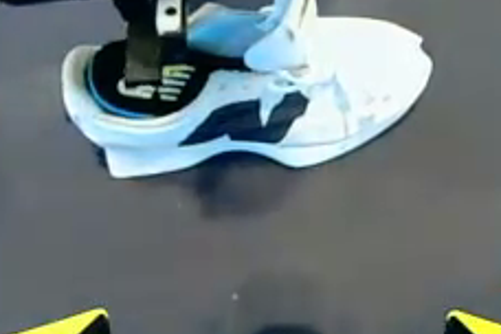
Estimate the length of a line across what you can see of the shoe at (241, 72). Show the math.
Actual size ≈ 14.0 cm
Opposite edges: (209, 4), (286, 165)
Size in pixels = √((286 - 209)² + (165 - 4)²) = 178 px
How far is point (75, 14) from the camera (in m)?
0.438
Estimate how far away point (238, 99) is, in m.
0.309
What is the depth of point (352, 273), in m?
0.359
